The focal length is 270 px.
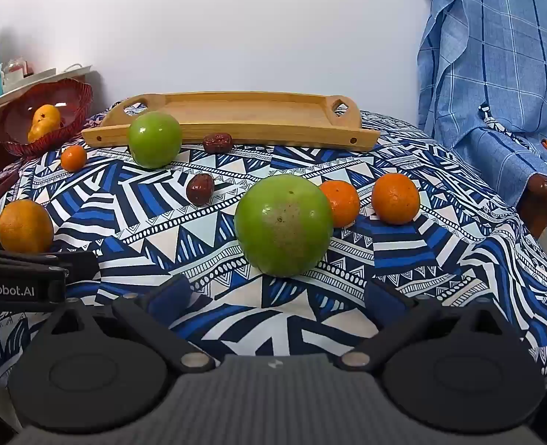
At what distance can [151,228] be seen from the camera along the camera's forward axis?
7.38 inches

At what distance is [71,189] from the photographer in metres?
0.225

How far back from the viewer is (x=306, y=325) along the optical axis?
0.124 m

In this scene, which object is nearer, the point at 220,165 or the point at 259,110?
the point at 220,165

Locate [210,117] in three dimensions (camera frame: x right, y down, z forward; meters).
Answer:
(-0.092, -0.151, 0.373)

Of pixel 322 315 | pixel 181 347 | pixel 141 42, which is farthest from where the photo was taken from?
pixel 141 42

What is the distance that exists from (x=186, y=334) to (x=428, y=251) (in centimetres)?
16.8

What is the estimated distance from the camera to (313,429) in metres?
0.038

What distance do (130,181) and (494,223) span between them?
0.366 m

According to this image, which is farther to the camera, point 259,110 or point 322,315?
point 259,110

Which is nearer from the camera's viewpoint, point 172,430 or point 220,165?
point 172,430

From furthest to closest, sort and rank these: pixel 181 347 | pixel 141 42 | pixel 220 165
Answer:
1. pixel 141 42
2. pixel 220 165
3. pixel 181 347

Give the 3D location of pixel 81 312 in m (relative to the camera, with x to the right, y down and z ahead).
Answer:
(-0.059, 0.028, 0.067)

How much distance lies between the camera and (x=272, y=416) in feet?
0.137

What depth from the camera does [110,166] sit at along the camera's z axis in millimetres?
261

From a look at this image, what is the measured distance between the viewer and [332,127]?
285mm

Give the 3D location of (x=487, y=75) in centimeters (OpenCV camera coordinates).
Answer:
(52.1, -35.3, 44.4)

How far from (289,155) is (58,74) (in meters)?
0.656

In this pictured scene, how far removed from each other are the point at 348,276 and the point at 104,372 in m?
0.142

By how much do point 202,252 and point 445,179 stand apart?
285 millimetres

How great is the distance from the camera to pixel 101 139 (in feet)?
0.966

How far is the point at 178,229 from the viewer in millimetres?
188

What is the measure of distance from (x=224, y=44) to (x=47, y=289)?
68.1 cm
